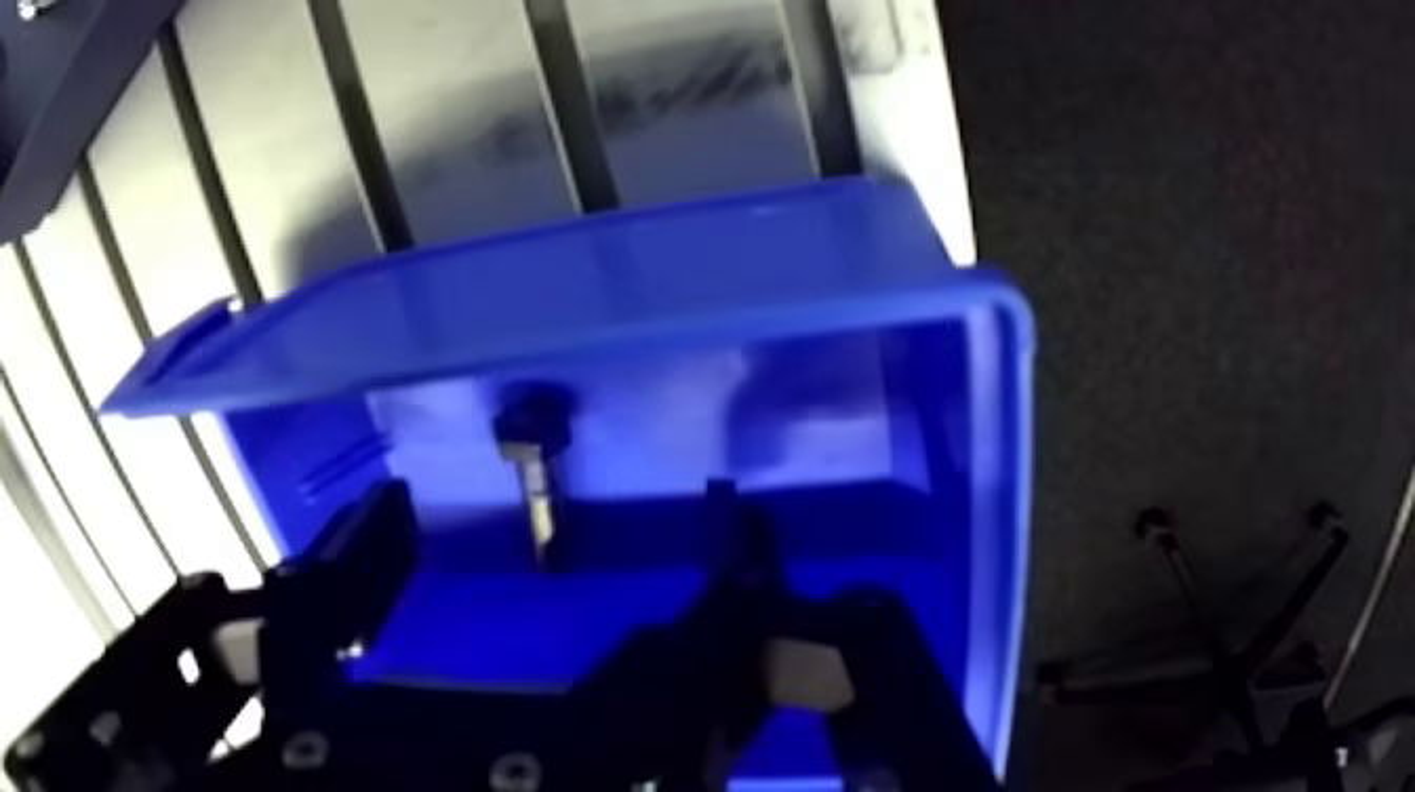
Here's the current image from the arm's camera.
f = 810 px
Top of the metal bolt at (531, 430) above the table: 18 mm
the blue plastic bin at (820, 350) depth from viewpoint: 172 mm
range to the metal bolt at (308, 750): 79 mm
